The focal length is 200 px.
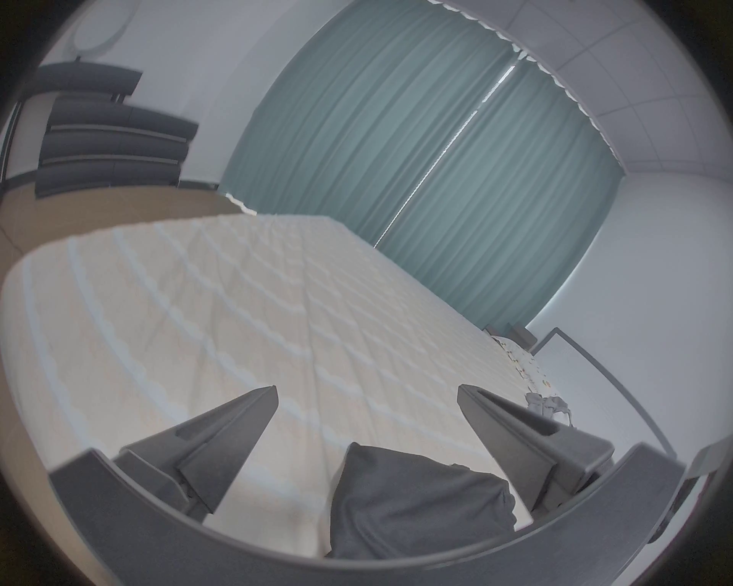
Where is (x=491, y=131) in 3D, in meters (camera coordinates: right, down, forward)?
(1.006, -1.291, 1.125)

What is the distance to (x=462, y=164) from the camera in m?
1.276

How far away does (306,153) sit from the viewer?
138.3cm

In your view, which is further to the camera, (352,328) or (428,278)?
(428,278)

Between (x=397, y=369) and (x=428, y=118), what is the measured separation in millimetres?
1757

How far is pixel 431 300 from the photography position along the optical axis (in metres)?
1.089

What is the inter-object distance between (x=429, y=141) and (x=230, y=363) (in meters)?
1.761

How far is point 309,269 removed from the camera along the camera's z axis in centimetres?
45.3

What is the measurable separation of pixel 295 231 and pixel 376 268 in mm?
399

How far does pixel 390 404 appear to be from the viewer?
0.272 metres

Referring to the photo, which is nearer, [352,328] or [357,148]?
[352,328]

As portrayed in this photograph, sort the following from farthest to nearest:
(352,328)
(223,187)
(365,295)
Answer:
(223,187), (365,295), (352,328)

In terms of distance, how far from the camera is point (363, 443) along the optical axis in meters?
0.194

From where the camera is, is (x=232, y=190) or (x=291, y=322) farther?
(x=232, y=190)

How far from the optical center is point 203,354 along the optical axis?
160 millimetres

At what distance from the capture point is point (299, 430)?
16.5 cm

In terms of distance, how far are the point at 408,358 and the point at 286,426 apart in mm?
302

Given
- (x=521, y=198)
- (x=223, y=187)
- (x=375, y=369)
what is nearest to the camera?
(x=375, y=369)

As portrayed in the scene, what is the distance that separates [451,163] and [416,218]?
20.58 inches

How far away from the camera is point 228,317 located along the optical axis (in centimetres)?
21.3

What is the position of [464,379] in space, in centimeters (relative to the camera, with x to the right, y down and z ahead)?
(27.6, 23.9, 49.3)

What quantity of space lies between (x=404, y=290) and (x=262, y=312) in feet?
2.237

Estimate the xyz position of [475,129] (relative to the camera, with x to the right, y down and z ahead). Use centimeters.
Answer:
(86.3, -128.4, 114.8)
